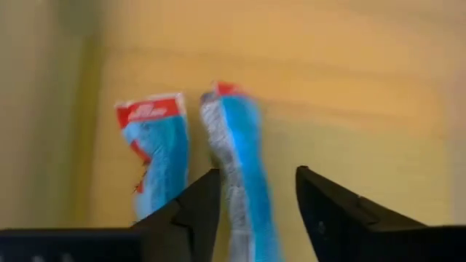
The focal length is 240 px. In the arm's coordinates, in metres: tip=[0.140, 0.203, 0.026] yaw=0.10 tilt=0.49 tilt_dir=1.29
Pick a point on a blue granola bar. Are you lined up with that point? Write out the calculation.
Blue granola bar: at (240, 160)
Spot straight below the gripper: (255, 174)
Offset right in the image ≈ -0.007 m
Offset up in the image ≈ 0.007 m
Image right, in the arm's axes = (cos(yaw), sin(yaw)) = (cos(0.10), sin(0.10)) = (0.995, 0.100)
Image up, in the arm's axes = (-sin(yaw), cos(yaw)) = (-0.100, 0.995)
Move = offset right · image right + offset up · image up = -0.007 · (0.995, 0.100) + 0.007 · (-0.100, 0.995) = (-0.008, 0.006) m
Goal = tip + move = (0.140, 0.203) + (-0.008, 0.006) = (0.132, 0.209) m
Length of the move = √((-0.008)² + 0.006²) = 0.010 m
Lined up (within 0.02 m)? 0.010 < 0.02, so yes
